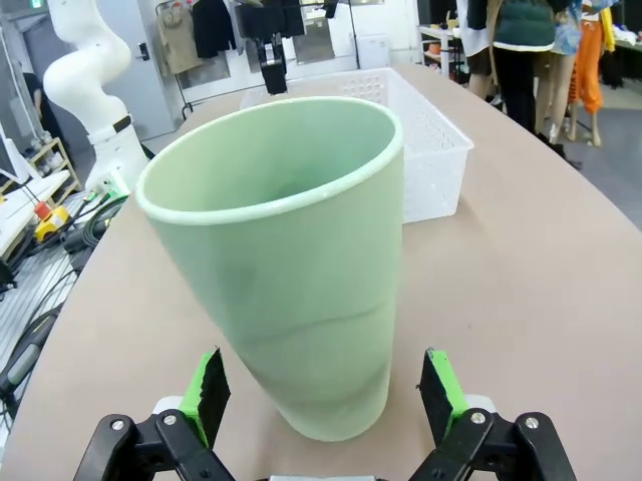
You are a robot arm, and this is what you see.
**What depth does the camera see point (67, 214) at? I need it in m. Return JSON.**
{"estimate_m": 0.737}

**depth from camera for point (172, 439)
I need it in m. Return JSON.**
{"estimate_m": 0.081}

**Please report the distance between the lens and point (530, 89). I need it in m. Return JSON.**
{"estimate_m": 1.528}

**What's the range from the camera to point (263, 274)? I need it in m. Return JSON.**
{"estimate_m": 0.088}

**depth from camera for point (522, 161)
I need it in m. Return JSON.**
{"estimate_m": 0.384}

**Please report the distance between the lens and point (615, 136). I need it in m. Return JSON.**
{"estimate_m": 2.143}

